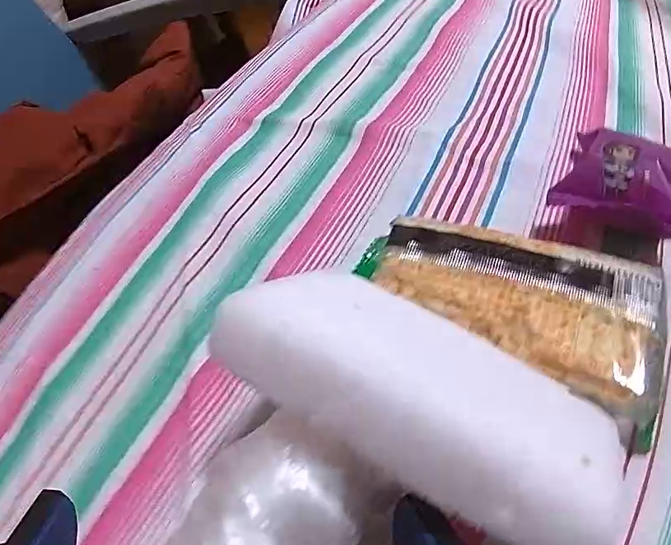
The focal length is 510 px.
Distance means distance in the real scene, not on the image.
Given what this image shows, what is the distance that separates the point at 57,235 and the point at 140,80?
0.177 m

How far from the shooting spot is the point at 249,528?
0.321 ft

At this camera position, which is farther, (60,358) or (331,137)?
(331,137)

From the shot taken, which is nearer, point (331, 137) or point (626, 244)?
point (626, 244)

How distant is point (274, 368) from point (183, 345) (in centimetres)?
9.1

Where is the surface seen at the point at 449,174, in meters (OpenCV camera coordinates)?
(0.050, -0.042, 0.212)

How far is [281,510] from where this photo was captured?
0.100 meters

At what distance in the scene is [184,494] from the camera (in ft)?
0.455

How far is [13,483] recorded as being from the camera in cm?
15.3

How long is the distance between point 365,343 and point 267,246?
113 mm

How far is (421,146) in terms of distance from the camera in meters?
0.228

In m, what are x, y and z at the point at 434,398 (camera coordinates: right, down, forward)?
(0.019, 0.023, 0.092)

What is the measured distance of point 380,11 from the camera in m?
0.347

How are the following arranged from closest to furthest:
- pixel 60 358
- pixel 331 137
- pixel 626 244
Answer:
pixel 626 244 → pixel 60 358 → pixel 331 137

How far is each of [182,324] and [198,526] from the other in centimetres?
10.0

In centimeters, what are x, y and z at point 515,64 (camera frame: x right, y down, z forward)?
(10.7, -12.1, 26.3)

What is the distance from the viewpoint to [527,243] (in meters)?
0.156

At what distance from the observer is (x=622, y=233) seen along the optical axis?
6.72 inches

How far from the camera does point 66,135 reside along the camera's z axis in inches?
14.05

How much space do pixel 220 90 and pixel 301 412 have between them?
27.3 centimetres

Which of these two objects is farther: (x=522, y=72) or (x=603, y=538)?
(x=522, y=72)

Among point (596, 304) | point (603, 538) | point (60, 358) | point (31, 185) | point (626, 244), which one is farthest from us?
point (31, 185)

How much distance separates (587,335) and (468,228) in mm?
53
